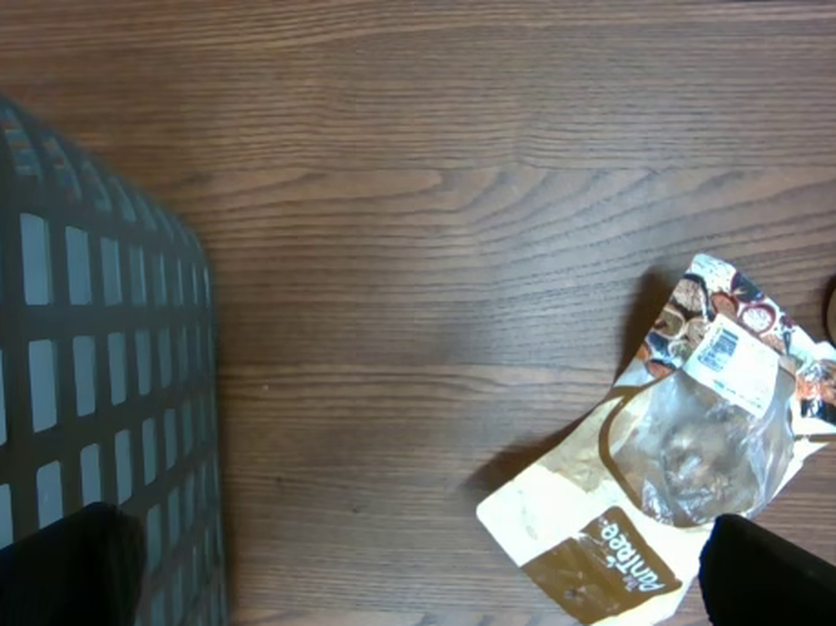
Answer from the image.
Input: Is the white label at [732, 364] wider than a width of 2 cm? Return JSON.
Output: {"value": true}
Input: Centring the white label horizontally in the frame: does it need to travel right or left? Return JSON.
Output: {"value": "left"}
